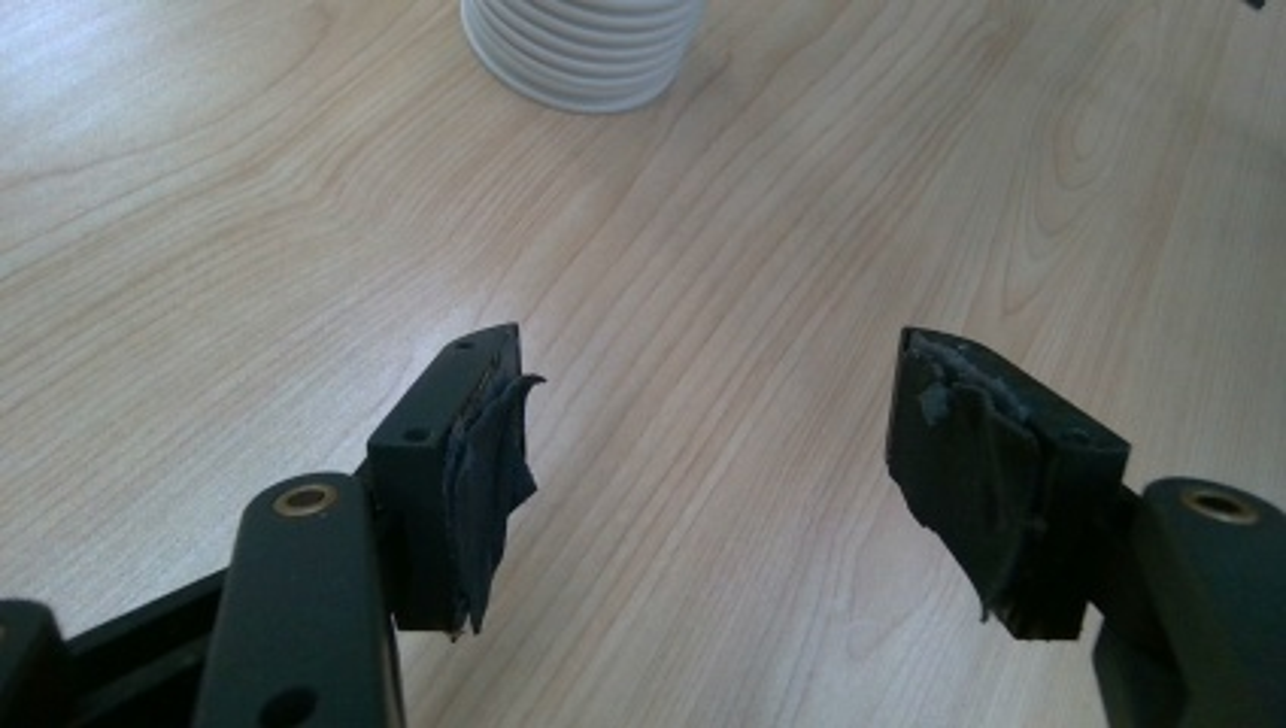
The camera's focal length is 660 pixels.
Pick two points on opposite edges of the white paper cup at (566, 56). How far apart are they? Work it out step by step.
Real size ≈ 6.3 cm
Opposite edges: (477, 56), (683, 56)
Apparent size = 683 − 477 = 206 px
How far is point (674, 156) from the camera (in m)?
0.207
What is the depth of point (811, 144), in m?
0.226
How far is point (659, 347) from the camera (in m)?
0.179
